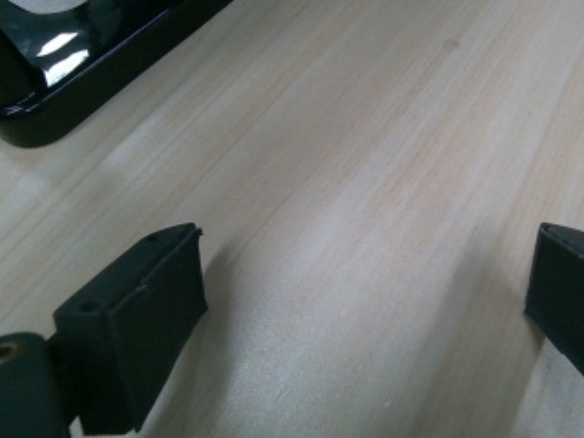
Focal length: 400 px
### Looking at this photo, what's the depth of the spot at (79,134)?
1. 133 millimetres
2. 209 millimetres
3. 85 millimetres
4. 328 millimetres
1

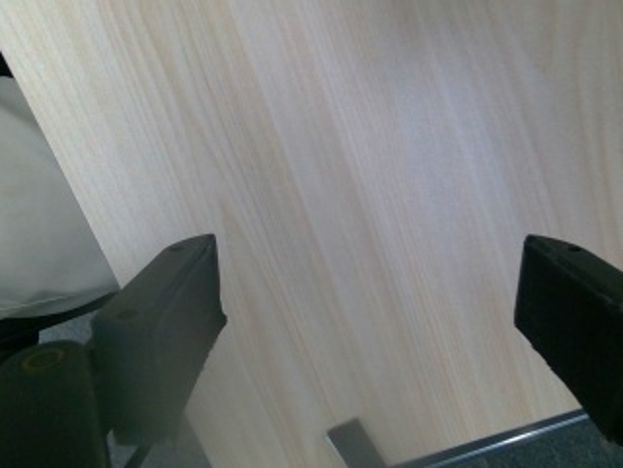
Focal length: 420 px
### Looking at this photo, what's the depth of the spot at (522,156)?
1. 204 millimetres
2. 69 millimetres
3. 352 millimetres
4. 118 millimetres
1

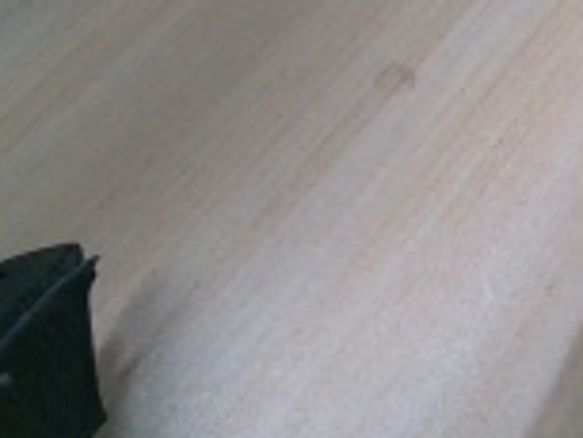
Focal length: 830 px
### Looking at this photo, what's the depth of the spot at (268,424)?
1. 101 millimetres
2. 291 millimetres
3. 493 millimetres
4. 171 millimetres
1

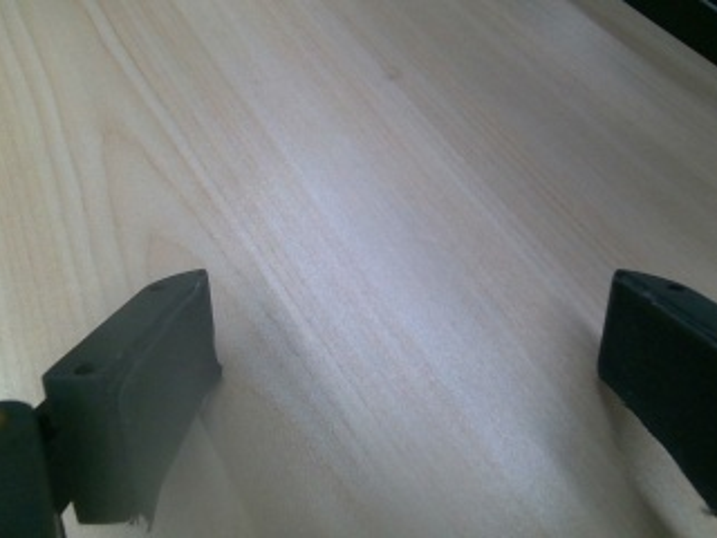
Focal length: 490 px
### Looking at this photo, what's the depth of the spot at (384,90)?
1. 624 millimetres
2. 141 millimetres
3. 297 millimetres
2

